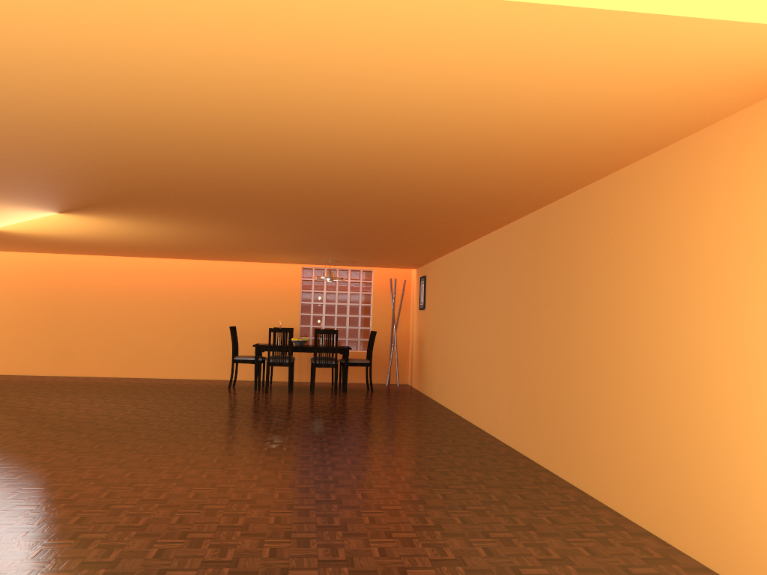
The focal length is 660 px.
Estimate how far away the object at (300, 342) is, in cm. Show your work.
Endpoints: (291, 342), (309, 342)
Actual size ≈ 23.4 cm
Size in pixels = 309 − 291 = 18 px
Depth = focal length × actual size ÷ size in pixels = 660 × 23.4 ÷ 18 = 858.0 cm
